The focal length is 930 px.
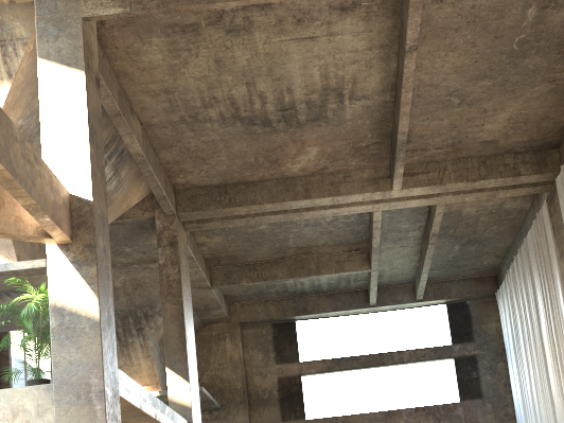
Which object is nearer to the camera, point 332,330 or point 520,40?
point 520,40

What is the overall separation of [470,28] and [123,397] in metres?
7.86

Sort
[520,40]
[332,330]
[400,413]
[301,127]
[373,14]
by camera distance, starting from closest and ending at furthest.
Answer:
[373,14] < [520,40] < [301,127] < [400,413] < [332,330]

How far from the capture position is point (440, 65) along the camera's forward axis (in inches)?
632

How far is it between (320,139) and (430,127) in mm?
2142

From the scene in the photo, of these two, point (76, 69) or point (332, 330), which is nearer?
point (76, 69)

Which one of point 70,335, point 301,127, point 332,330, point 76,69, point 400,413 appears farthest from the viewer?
point 332,330

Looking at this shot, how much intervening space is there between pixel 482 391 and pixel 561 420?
6.72 m

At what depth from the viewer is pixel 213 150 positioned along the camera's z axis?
18404 millimetres

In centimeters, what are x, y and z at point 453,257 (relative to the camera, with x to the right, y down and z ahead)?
(483, 127, 2614)

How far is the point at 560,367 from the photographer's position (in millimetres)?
20207

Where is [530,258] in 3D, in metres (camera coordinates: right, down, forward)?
(6.09, 1.11, 22.54)

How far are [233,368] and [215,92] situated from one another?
13281mm

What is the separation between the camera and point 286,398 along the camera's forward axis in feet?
90.9

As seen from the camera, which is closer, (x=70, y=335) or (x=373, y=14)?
(x=70, y=335)

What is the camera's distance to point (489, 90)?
17.1 metres

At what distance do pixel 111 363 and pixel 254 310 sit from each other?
55.0 feet

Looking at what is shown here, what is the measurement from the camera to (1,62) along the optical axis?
45.4ft

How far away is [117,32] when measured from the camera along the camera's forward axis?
14.5 meters

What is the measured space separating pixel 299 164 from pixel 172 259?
3.25 m

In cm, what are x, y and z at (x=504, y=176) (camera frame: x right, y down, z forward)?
(466, -74, 1956)

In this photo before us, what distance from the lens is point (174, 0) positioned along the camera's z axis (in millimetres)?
13003

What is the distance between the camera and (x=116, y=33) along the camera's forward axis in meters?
14.5
